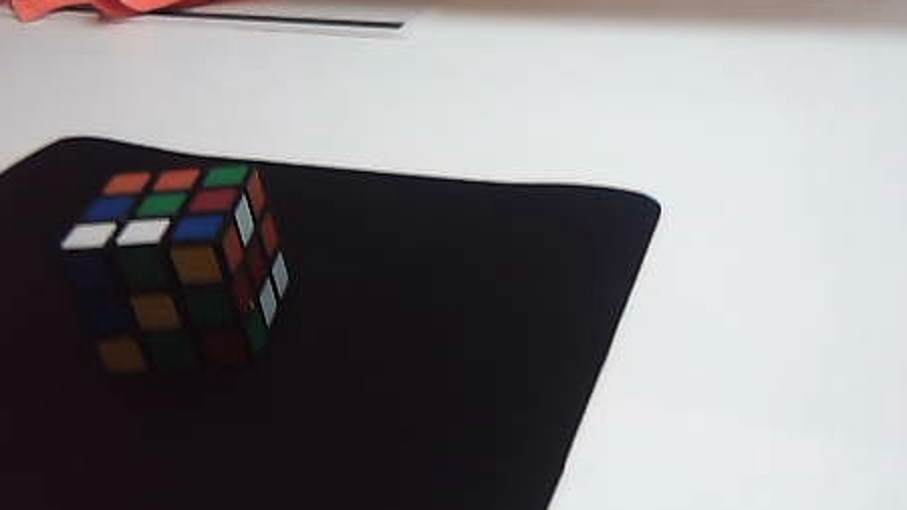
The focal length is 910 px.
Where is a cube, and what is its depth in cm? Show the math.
Location: (172, 257)
Edges: (71, 278), (284, 260)
Size in the image = sqrt((284 - 71)**2 + (278 - 260)**2) = 214 px
Physical size ~ 8.0 cm
Distance = focal length * physical size / size in the image = 910 * 8.0 / 214 = 34.0 cm
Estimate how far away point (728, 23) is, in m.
0.625
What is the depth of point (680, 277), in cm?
38.1
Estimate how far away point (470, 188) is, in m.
0.454
